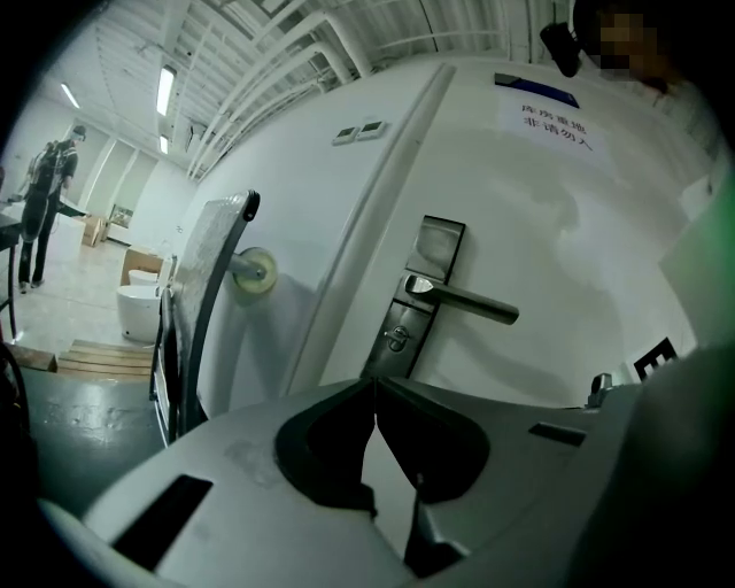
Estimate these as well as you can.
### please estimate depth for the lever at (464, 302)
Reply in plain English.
The camera is separated from the lever at (464, 302) by 17.0 cm.

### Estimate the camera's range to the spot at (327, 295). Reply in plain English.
The spot at (327, 295) appears at a camera distance of 34.2 cm.

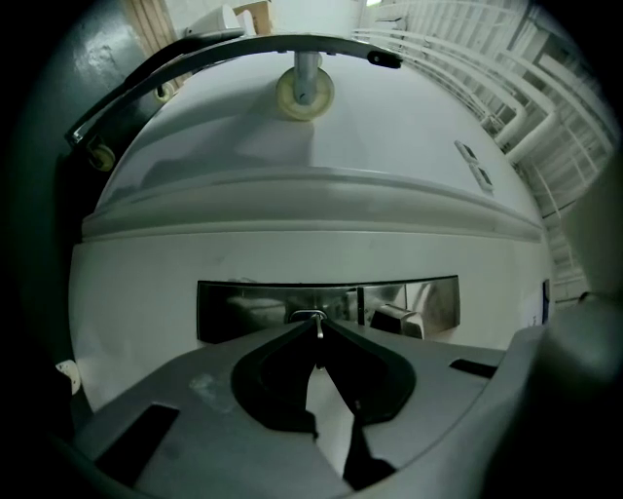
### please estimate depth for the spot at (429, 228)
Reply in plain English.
The camera is separated from the spot at (429, 228) by 17.8 cm.

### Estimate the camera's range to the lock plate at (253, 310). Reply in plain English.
The lock plate at (253, 310) appears at a camera distance of 12.8 cm.

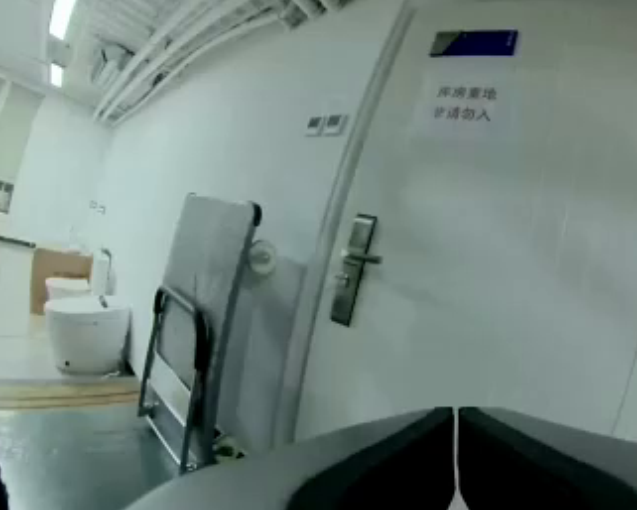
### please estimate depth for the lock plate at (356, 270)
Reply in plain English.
The camera is separated from the lock plate at (356, 270) by 87.2 cm.

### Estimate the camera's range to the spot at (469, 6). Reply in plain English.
The spot at (469, 6) appears at a camera distance of 78.3 cm.

